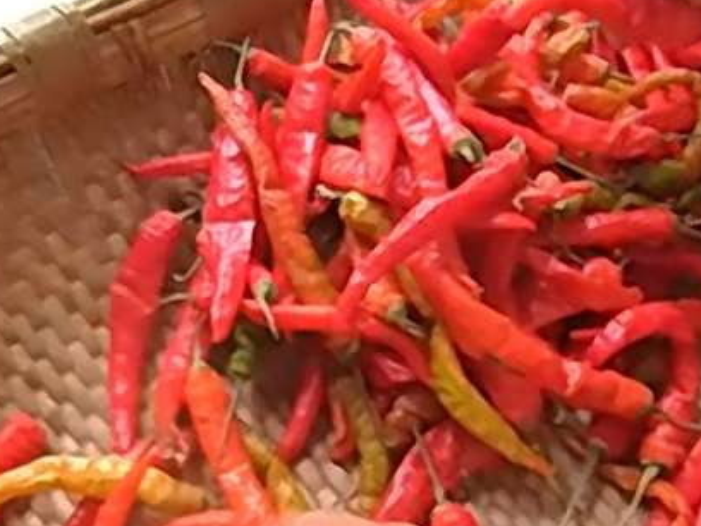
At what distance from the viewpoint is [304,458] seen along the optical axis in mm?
439

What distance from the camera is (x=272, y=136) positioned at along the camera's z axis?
17.57 inches

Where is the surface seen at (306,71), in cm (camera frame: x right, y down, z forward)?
(-1.8, -8.0, 44.6)

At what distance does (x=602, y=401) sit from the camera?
408mm

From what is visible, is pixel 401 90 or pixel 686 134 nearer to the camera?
pixel 401 90

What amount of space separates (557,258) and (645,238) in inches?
1.39

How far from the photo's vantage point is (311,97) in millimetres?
446

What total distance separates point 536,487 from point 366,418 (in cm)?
7.3

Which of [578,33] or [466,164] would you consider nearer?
[466,164]

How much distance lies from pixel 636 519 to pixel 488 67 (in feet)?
0.625

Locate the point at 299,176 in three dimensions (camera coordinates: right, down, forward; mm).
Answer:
(-21, -35, 435)

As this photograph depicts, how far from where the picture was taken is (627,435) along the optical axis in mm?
428

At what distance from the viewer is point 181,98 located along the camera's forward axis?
1.537 ft

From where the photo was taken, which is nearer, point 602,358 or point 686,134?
point 602,358

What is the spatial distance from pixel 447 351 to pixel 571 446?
69mm

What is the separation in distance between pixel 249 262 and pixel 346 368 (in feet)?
0.187

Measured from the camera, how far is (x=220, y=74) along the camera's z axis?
469 millimetres

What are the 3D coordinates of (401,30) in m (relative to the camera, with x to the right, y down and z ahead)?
(0.020, -0.093, 0.428)

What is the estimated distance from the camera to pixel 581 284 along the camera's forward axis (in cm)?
42.1

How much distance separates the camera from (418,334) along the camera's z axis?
41.8 cm

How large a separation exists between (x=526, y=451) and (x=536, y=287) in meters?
0.066
